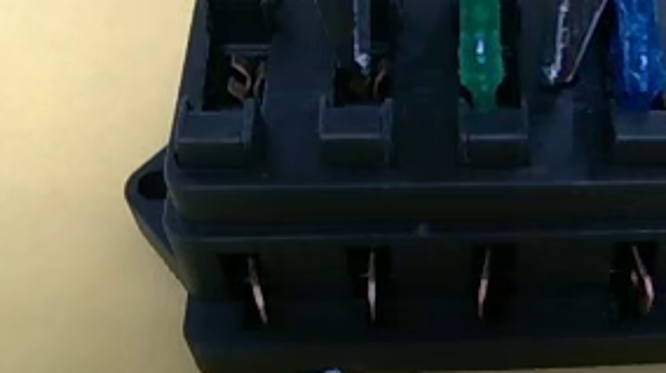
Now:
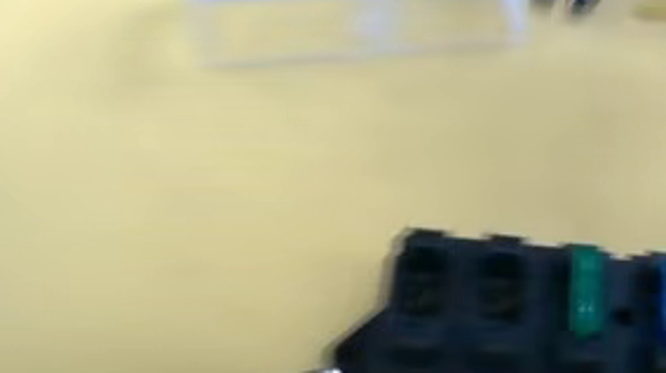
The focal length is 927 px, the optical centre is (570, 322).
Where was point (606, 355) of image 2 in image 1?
[531, 132]
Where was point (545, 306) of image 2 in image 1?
[433, 66]
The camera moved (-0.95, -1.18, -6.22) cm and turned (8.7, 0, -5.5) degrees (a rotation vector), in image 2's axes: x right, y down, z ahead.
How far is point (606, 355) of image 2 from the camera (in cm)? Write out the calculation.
Match in image 1: (531, 132)
Lens distortion: small
With the camera's turn undone = (531, 132) rotated by (-8.7, 0, 5.5) degrees = (543, 272)
Shift in y = 272 - 355 = -83 px
Pixels from centre = 272 - 322 = -50 px
Depth = (focal length * move down - pixels from centre * move ahead) / shift = (927 * (-1.18) - (-50) * (-6.22)) / (-83) = (-1093.86 - 311) / (-83) = -1404.86 / (-83) = 16.9 cm
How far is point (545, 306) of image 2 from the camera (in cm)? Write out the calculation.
Match in image 1: (433, 66)
Lens distortion: small
With the camera's turn undone = (433, 66) rotated by (-8.7, 0, 5.5) degrees = (455, 201)
Shift in y = 201 - 306 = -105 px
Pixels from centre = 201 - 322 = -121 px
Depth = (focal length * move down - pixels from centre * move ahead) / shift = (927 * (-1.18) - (-121) * (-6.22)) / (-105) = (-1093.86 - 752.62) / (-105) = -1846.48 / (-105) = 17.6 cm
